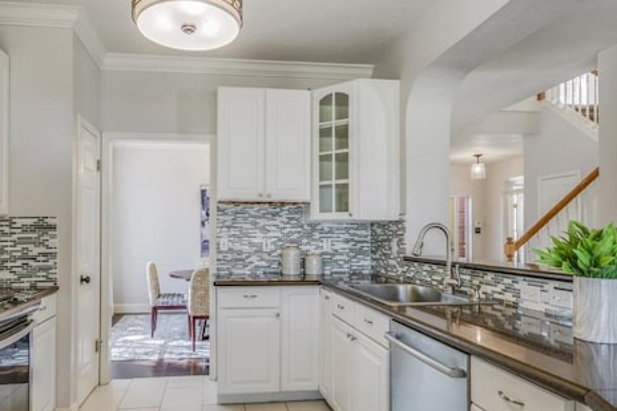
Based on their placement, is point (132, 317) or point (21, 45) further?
point (132, 317)

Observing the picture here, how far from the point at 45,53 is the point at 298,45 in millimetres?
1762

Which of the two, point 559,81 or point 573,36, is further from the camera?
point 559,81

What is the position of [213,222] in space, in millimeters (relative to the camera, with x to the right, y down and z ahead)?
(-783, 143, 3410)

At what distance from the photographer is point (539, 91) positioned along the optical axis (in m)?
4.36

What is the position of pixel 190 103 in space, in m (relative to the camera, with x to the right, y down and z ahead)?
(-0.98, -0.84, 3.50)

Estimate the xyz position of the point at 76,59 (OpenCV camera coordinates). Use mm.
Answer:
(-1549, -972, 2758)

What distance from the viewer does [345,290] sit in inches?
101

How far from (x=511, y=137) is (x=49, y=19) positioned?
571cm

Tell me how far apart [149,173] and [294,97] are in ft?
11.8

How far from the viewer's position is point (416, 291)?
2773 millimetres

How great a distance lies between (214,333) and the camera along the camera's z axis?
317 cm

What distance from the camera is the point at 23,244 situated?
2.54 meters

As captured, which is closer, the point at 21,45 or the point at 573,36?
the point at 21,45

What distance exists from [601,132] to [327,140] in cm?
214

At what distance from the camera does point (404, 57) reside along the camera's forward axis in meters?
3.19

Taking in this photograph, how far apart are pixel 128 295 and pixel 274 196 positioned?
3.81 metres

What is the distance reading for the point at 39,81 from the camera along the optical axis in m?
2.63

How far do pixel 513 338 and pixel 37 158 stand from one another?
109 inches

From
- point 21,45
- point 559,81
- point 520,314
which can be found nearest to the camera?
point 520,314

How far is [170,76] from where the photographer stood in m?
3.47

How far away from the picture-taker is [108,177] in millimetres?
3355

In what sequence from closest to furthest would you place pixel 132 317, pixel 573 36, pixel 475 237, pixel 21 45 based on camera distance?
pixel 21 45 → pixel 573 36 → pixel 132 317 → pixel 475 237
